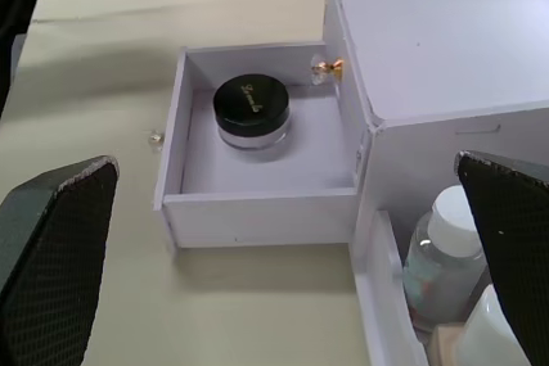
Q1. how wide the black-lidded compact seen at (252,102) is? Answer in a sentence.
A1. Edge to edge, the black-lidded compact seen at (252,102) spans 0.051 m.

